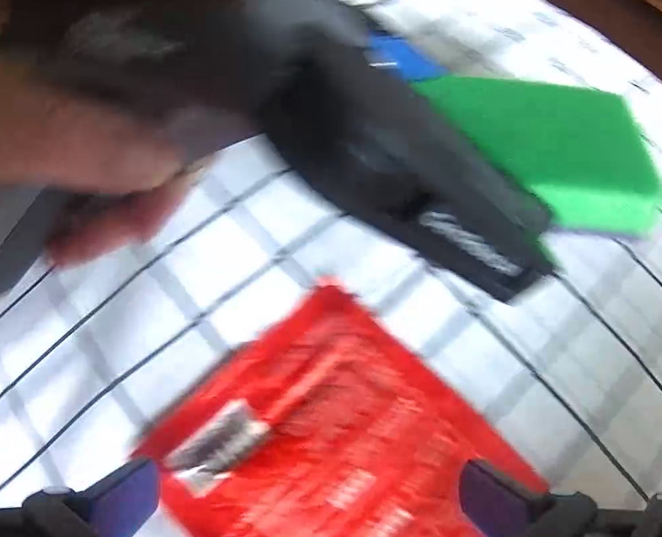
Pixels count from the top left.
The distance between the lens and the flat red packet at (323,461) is 18.3 cm.
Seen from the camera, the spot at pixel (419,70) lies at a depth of 20.2 cm.
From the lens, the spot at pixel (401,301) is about 21.5 cm away.
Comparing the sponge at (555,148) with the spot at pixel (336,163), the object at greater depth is the sponge at (555,148).
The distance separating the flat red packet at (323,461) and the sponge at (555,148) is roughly 15.4 cm.
